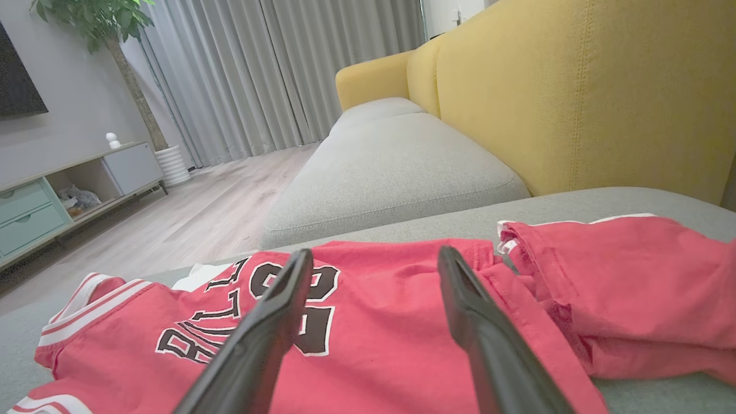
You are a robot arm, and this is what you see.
Operator: Estimate the depth separation of pixel (58, 271) relative to pixel (537, 368). No need to be exact. Reply in plain English.
Robot: by 158 cm
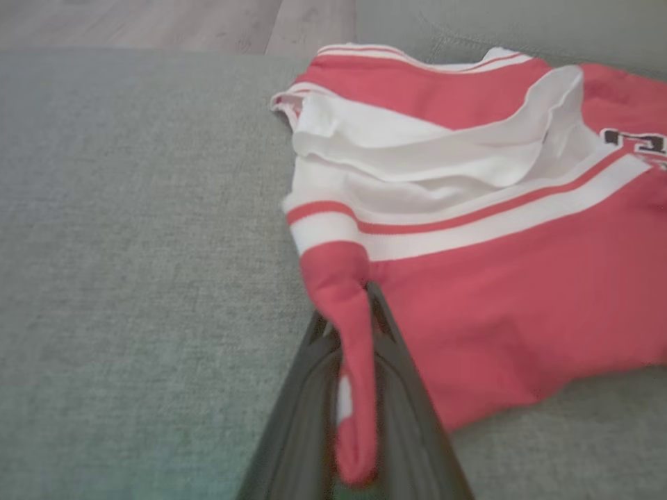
Operator: Estimate the depth separation of pixel (66, 238) relative to pixel (401, 310). No need to be exact. Reply in plain English.
Robot: by 2 cm
